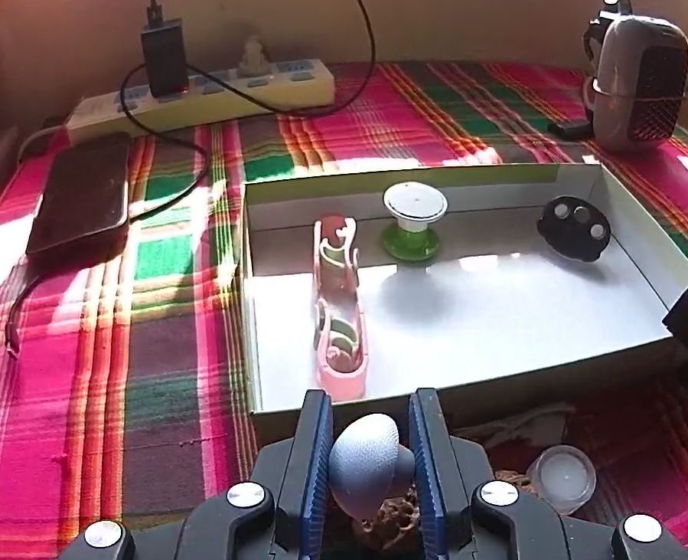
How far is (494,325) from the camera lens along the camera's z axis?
230 mm

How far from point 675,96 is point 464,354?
1.167 ft

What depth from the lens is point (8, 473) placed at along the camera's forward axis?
16.4 cm

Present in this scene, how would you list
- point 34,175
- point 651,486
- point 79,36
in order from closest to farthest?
1. point 651,486
2. point 34,175
3. point 79,36

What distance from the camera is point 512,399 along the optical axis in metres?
0.179

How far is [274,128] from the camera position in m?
0.387

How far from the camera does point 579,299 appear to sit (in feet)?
0.796

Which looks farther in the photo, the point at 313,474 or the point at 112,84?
the point at 112,84

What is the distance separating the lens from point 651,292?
0.808 ft

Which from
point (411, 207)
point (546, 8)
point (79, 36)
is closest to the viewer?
point (411, 207)

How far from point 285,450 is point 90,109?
0.422 metres

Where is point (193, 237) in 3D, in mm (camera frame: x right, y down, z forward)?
(-93, -26, 280)

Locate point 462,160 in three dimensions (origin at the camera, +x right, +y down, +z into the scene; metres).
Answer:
(0.091, -0.093, 0.350)

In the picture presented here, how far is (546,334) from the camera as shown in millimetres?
226

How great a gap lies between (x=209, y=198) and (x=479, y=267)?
7.20 inches

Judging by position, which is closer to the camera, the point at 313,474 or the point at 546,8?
the point at 313,474

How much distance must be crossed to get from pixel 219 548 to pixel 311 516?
18mm

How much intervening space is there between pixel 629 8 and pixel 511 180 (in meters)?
0.267

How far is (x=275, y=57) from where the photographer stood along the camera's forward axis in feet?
1.624

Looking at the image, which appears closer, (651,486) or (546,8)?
(651,486)

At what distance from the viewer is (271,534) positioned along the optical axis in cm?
7.2

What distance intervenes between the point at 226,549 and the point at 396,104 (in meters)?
0.426

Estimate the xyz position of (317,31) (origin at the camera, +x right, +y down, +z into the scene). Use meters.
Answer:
(-0.032, -0.284, 0.486)
